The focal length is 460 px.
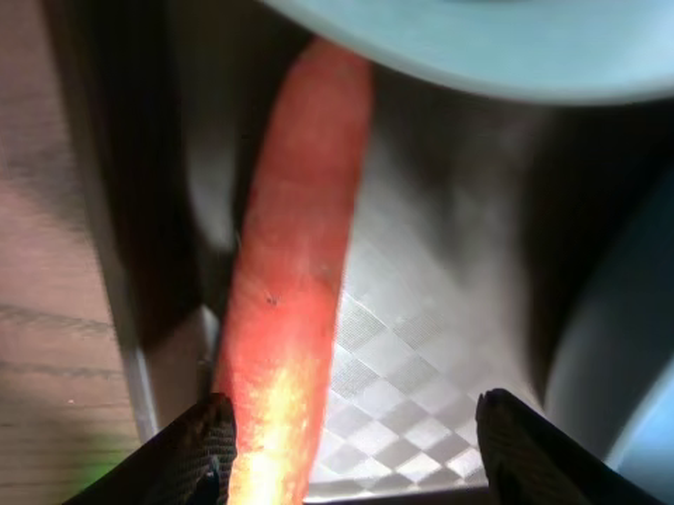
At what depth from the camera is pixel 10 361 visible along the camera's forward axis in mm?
114

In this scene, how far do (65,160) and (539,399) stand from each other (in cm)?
14.4

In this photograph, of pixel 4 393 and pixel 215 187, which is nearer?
pixel 215 187

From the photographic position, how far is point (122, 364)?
0.12m

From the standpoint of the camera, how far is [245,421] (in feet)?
0.34

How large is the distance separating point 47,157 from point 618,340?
0.384ft

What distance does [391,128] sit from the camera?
9.4 centimetres

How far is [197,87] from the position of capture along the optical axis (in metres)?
0.09

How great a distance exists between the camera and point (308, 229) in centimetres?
9.1

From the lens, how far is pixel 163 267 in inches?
3.91

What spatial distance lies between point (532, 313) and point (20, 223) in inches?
4.92

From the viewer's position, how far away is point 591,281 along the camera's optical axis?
0.11 m

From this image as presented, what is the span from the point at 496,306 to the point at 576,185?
37 millimetres

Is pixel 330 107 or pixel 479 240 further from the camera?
pixel 479 240

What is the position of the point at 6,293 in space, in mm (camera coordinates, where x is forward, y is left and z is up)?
(105, 74, -9)

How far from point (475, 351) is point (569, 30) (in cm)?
8.4

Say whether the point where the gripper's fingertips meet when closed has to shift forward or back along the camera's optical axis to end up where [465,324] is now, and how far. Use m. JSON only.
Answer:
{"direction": "forward", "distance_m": 0.028}

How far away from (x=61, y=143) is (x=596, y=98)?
0.359 feet

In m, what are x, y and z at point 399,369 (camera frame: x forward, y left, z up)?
(0.128, -0.018, -0.033)

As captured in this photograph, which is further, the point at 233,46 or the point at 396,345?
the point at 396,345

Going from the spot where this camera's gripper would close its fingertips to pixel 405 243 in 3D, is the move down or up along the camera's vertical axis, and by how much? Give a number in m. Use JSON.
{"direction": "up", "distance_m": 0.036}

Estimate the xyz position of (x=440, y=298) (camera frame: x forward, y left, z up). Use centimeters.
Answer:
(11.7, -2.7, -1.2)

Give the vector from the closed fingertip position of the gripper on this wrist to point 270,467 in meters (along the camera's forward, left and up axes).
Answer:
(0.011, 0.019, -0.016)

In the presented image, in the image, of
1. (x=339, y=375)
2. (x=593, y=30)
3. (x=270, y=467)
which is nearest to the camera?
(x=593, y=30)

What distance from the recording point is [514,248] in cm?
11.2

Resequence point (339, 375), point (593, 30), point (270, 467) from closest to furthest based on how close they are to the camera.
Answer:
point (593, 30)
point (270, 467)
point (339, 375)

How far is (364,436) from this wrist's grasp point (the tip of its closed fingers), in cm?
5.2
